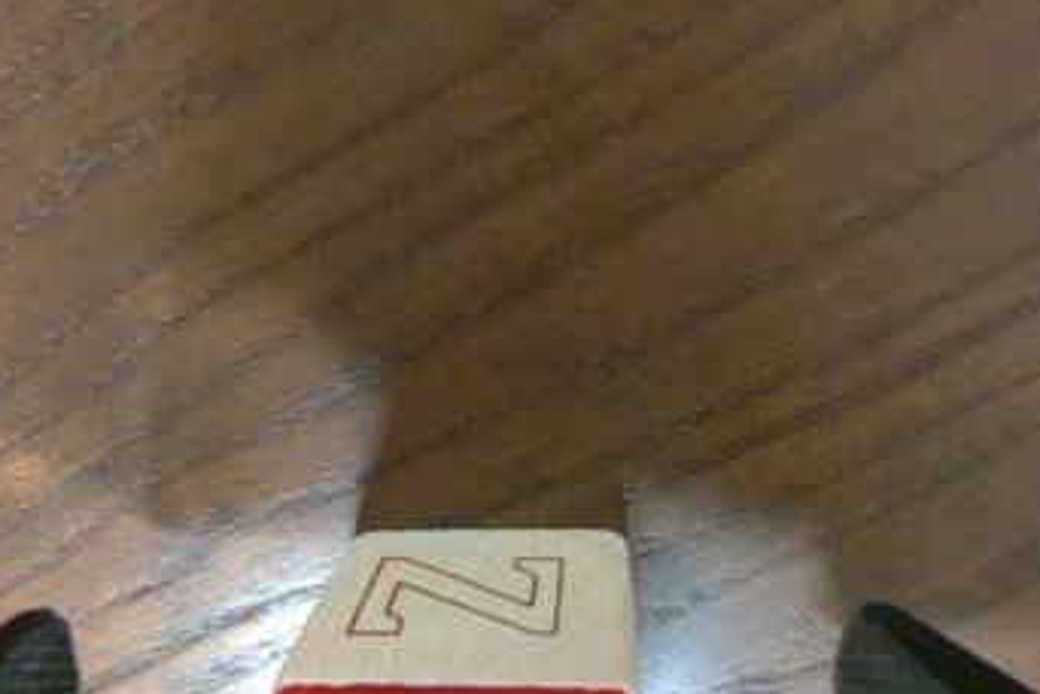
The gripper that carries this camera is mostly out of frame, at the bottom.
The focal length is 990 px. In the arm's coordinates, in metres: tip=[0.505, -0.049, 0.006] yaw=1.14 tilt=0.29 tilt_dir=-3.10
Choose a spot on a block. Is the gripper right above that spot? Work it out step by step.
Block: at (457, 680)
Spot straight below the gripper: (441, 684)
Gap right in the image: about 0.003 m
Gap up in the image: about 0.009 m
Image right, in the arm's axes = (cos(yaw), sin(yaw)) = (cos(1.14), sin(1.14)) = (0.418, 0.909)
Image up, in the arm's axes = (-sin(yaw), cos(yaw)) = (-0.909, 0.418)
Move = gap right * image right + gap up * image up = 0.003 * (0.418, 0.909) + 0.009 * (-0.909, 0.418) = (-0.007, 0.006) m
Target = tip + move = (0.505, -0.049) + (-0.007, 0.006) = (0.498, -0.043) m
Length of the move = sqrt((-0.007)^2 + 0.006^2) = 0.009 m
Lined up (within 0.02 m)? 0.009 < 0.02, so yes
